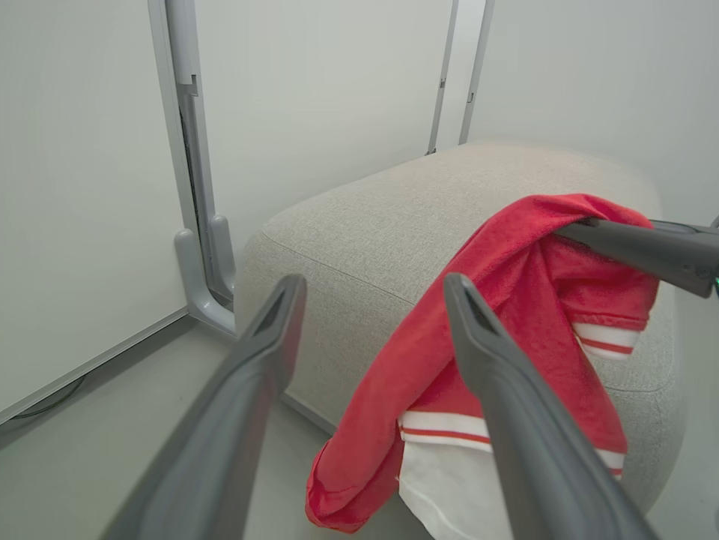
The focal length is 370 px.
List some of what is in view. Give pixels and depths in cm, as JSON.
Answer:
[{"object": "grey seat", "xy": [387, 217], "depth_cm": 50.0}]

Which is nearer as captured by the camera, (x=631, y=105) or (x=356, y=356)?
(x=356, y=356)

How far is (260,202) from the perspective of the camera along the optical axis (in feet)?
2.781

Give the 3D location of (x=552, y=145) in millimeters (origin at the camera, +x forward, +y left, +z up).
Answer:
(1060, -586, 378)

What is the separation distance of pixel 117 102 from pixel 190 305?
1.300 ft

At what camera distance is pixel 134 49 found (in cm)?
52.4

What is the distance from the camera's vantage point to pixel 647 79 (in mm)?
984

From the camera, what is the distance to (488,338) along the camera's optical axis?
74 millimetres

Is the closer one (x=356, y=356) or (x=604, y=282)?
(x=604, y=282)

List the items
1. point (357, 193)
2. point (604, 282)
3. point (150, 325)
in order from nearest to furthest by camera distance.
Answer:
point (604, 282) < point (357, 193) < point (150, 325)

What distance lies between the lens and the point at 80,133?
0.509 metres

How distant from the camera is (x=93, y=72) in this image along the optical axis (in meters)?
0.495

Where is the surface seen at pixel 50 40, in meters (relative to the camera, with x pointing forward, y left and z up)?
(0.444, 0.378, 0.281)

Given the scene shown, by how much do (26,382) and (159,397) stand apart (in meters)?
0.191

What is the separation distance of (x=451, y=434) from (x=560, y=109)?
4.292 feet

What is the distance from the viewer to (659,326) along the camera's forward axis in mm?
351

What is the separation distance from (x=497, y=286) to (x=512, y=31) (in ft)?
4.474

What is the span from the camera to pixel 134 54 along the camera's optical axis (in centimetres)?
52.7
